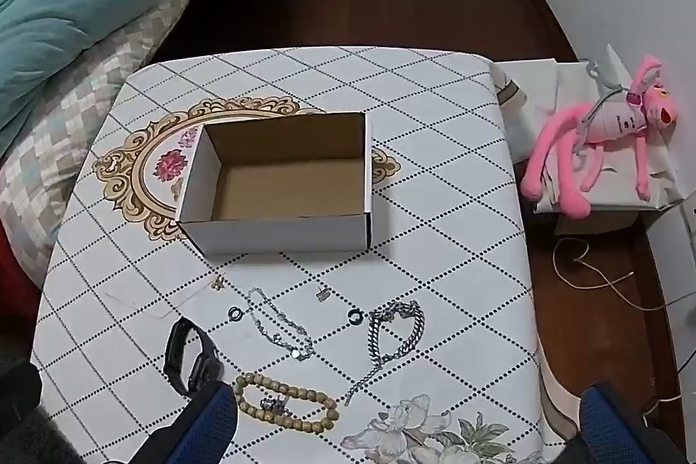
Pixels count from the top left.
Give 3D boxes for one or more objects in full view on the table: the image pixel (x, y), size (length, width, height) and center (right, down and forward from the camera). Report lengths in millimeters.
open cardboard box: [302, 182]; [186, 136, 67]; [-72, -48, 409] mm

